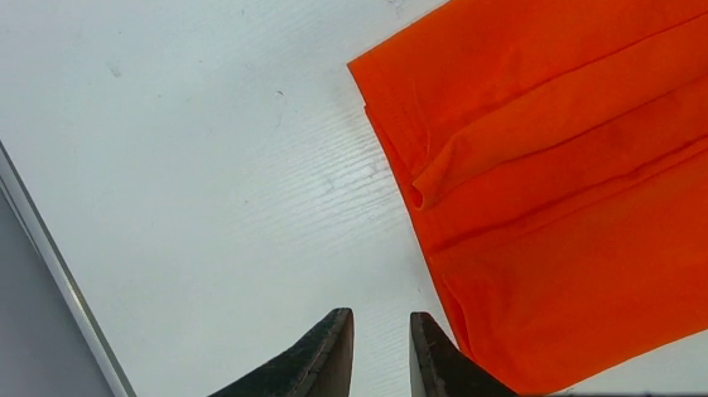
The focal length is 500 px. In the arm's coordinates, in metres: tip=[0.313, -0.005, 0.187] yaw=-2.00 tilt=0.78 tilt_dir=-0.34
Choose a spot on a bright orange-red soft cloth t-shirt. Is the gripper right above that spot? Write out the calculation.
Bright orange-red soft cloth t-shirt: at (590, 124)
Going straight down, the gripper lands at: (415, 261)
Offset right in the image ≈ 0.098 m
Offset up in the image ≈ 0.081 m
Image right, in the arm's axes = (cos(yaw), sin(yaw)) = (cos(-2.00), sin(-2.00)) = (-0.416, -0.909)
Image up, in the arm's axes = (-sin(yaw), cos(yaw)) = (0.909, -0.416)
Move = offset right * image right + offset up * image up = 0.098 * (-0.416, -0.909) + 0.081 * (0.909, -0.416) = (0.033, -0.123) m
Target = tip + move = (0.313, -0.005) + (0.033, -0.123) = (0.346, -0.128) m
Length of the move = sqrt(0.033^2 + (-0.123)^2) = 0.127 m
Lined up (within 0.02 m)? 0.127 >= 0.02, so no
